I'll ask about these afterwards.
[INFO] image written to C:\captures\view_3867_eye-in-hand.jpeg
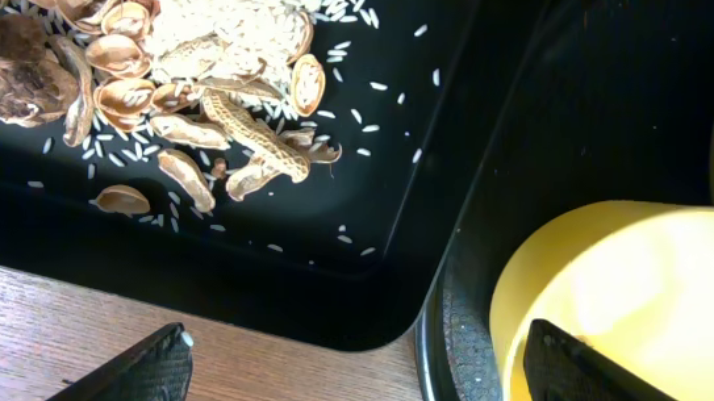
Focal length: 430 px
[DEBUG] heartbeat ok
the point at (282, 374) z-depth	0.206 m
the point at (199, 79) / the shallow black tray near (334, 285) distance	0.100 m
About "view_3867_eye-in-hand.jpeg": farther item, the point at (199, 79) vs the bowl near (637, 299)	the bowl near (637, 299)
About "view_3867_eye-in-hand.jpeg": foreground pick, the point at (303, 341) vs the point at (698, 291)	the point at (303, 341)
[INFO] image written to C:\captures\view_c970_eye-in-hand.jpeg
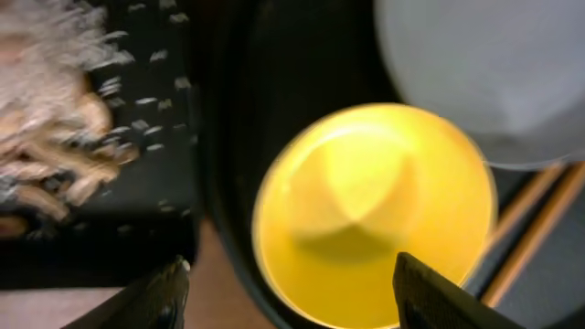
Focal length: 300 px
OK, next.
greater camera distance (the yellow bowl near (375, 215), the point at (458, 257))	the yellow bowl near (375, 215)
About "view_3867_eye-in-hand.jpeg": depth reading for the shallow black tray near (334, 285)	0.187 m
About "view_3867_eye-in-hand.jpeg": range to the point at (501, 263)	0.192 m
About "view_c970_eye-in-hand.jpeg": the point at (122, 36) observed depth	0.159 m
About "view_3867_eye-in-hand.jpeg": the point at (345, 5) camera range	0.158 m
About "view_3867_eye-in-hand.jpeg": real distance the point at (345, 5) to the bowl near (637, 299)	0.180 m
